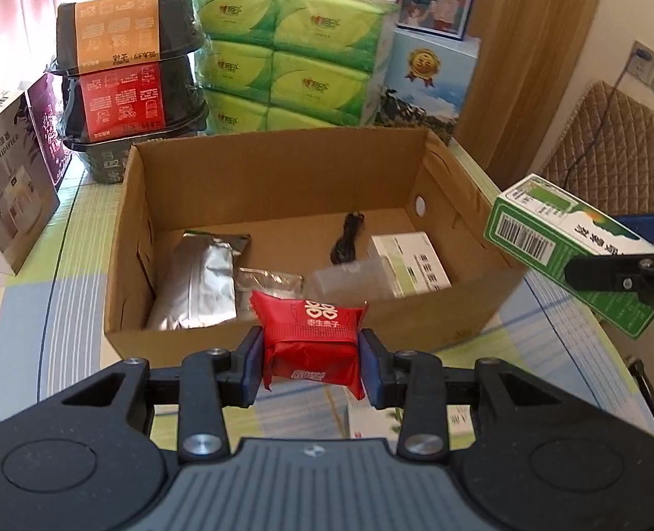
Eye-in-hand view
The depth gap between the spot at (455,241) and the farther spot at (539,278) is 63 millimetres.
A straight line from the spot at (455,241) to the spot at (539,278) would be 172 millimetres long.
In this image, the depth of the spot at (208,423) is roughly 68 millimetres.
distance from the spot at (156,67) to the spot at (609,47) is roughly 986 millimetres
